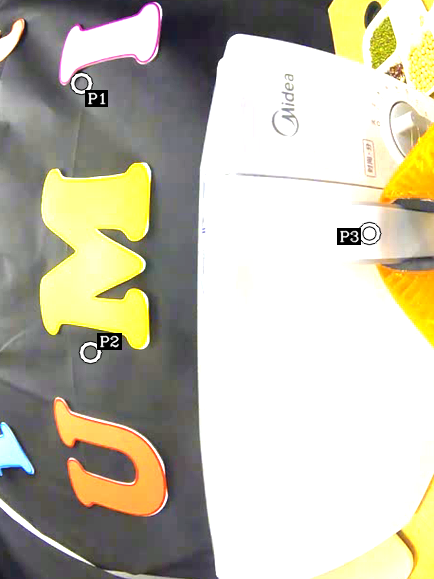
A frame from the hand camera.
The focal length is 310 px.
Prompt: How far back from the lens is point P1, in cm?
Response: about 49 cm

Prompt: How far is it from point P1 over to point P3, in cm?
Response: about 70 cm

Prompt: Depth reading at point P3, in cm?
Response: about 10 cm

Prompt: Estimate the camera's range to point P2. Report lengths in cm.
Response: about 57 cm

